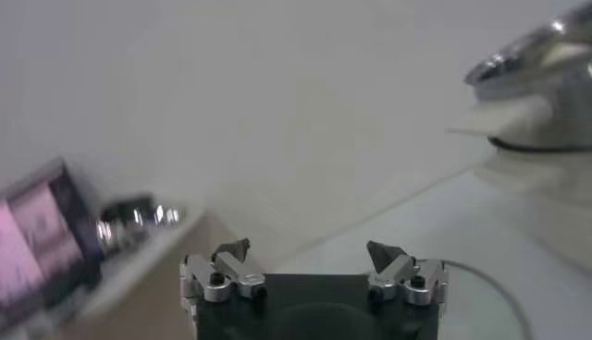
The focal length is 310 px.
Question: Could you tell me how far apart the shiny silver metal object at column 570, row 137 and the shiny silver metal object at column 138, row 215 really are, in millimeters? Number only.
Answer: 712

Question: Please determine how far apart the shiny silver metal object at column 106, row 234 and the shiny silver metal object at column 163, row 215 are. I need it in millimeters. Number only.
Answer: 130

